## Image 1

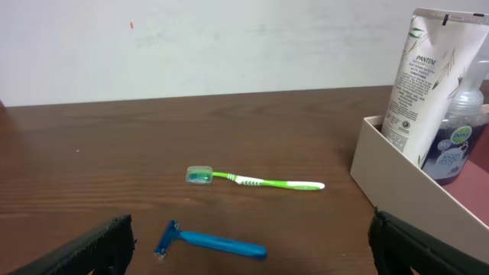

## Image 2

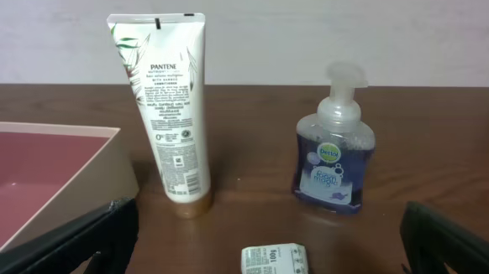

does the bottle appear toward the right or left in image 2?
right
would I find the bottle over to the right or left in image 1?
right
